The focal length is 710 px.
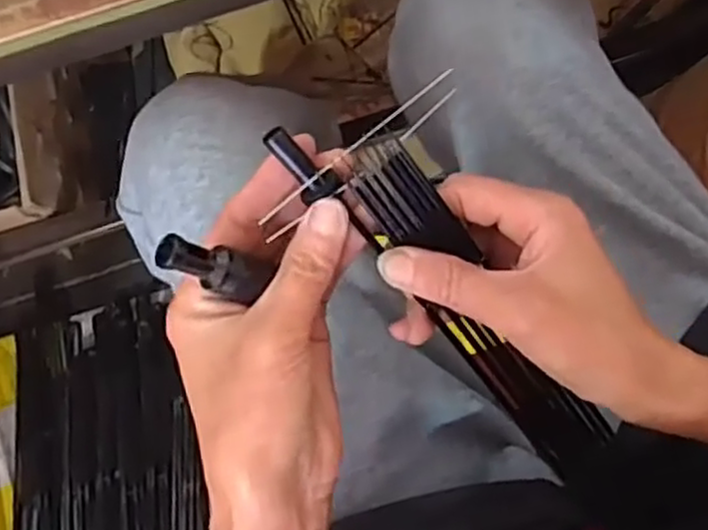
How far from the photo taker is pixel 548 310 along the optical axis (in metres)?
0.289

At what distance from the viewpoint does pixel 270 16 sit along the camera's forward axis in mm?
1040

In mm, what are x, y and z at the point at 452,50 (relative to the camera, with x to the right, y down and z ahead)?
(60, -131, 413)

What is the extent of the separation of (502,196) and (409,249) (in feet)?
0.150

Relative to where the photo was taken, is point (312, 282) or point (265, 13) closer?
point (312, 282)

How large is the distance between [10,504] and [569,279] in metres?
0.981

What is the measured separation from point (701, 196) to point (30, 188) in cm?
77.6

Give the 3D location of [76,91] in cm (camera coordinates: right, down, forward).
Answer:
(-42.3, -27.3, 110.4)

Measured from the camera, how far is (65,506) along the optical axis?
3.459 ft

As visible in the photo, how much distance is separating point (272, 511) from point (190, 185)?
197mm

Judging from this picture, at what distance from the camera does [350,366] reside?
0.434 m

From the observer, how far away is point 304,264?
0.955 feet

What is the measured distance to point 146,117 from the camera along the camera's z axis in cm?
43.5

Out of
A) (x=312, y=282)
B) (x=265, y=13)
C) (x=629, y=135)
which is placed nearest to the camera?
(x=312, y=282)

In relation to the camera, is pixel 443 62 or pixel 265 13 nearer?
pixel 443 62

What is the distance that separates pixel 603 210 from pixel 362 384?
17.4cm

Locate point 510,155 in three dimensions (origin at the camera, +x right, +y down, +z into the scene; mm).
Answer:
(95, -67, 419)

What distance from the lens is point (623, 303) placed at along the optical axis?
0.291 metres

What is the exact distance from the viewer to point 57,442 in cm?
105.0

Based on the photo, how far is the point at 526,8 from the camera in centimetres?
40.2

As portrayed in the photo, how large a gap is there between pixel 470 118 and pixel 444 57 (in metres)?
0.041

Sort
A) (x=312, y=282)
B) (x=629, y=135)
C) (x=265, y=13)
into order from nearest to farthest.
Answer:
1. (x=312, y=282)
2. (x=629, y=135)
3. (x=265, y=13)
